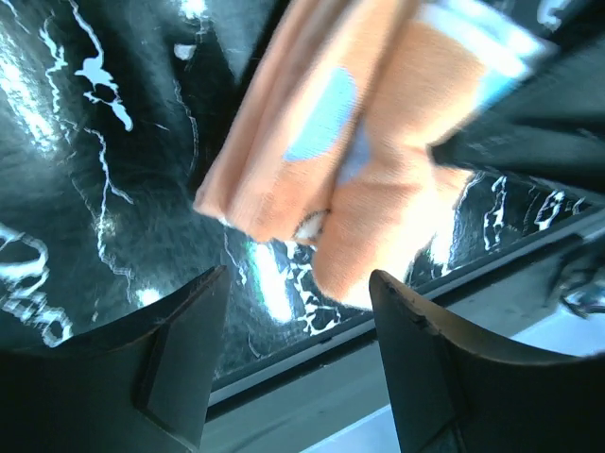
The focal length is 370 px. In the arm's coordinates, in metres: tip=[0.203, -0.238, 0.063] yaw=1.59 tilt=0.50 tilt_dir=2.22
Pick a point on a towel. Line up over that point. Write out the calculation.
Towel: pixel (362, 84)
Where the gripper would land: (272, 237)
Offset right in the picture ~ 0.038 m
Offset up in the picture ~ 0.066 m
Picture right, in the arm's axes = (cos(yaw), sin(yaw)) = (cos(1.59), sin(1.59)) = (-0.019, 1.000)
Picture up, in the arm's axes = (-sin(yaw), cos(yaw)) = (-1.000, -0.019)
Move = offset right * picture right + offset up * picture up = 0.038 * (-0.019, 1.000) + 0.066 * (-1.000, -0.019) = (-0.067, 0.037) m
Goal = tip + move = (0.203, -0.238) + (-0.067, 0.037) = (0.136, -0.201) m
Length of the move = sqrt((-0.067)**2 + 0.037**2) = 0.077 m
Lined up before moving (within 0.02 m)? 0.077 >= 0.02, so no
